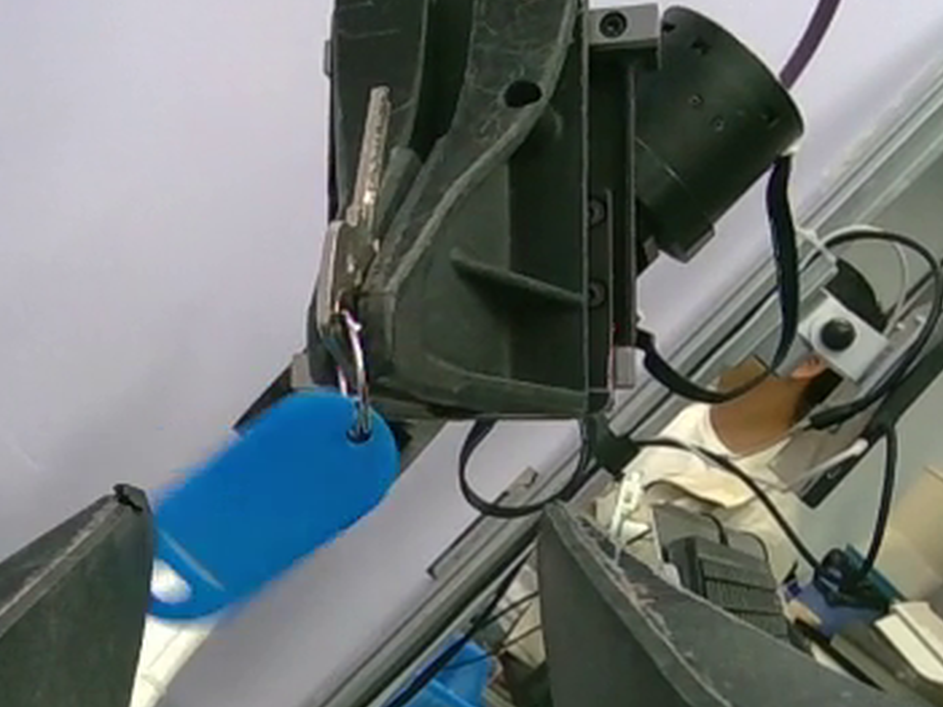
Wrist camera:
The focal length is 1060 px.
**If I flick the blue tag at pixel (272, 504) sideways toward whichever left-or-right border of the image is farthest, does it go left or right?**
right

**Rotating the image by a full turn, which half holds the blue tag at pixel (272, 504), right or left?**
left

